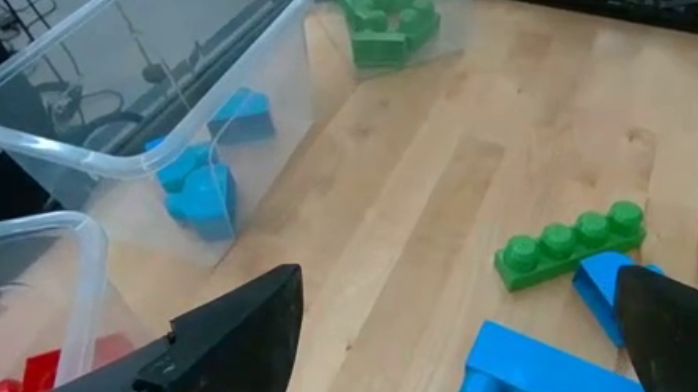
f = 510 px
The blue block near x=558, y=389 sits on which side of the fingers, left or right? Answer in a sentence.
To bring the tool in line with the blue block near x=558, y=389, nudge it right.
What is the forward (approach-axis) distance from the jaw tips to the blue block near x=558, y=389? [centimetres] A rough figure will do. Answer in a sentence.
The remaining forward travel before the fingers are even with the blue block near x=558, y=389 is 18 cm.
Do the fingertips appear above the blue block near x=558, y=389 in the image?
Yes.
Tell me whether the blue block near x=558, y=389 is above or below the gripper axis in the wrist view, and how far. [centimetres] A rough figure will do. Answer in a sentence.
In the eye-in-hand camera, the up/down gap between the gripper's aim and the blue block near x=558, y=389 is 17 cm down.
